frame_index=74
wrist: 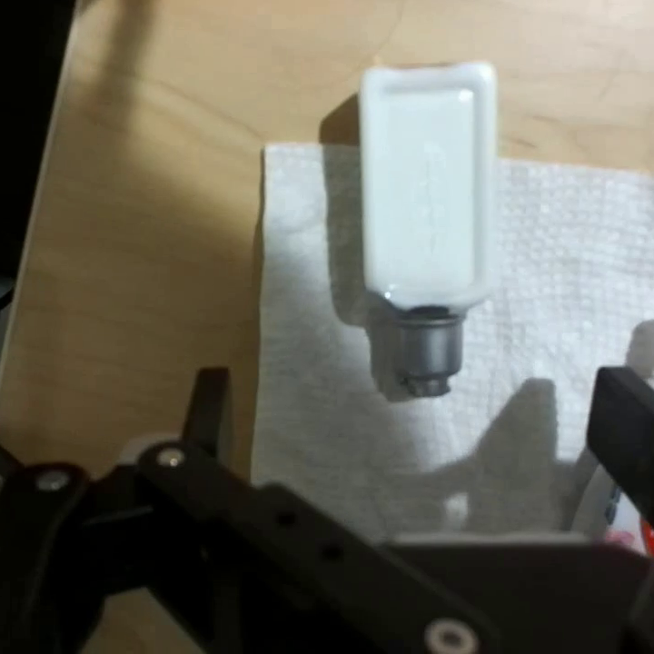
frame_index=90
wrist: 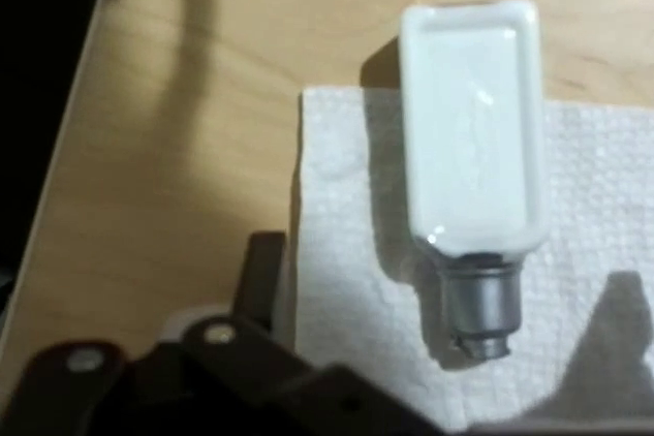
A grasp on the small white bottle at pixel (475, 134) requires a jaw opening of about 3.0 cm.
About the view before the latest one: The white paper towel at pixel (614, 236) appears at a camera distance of 17.4 cm.
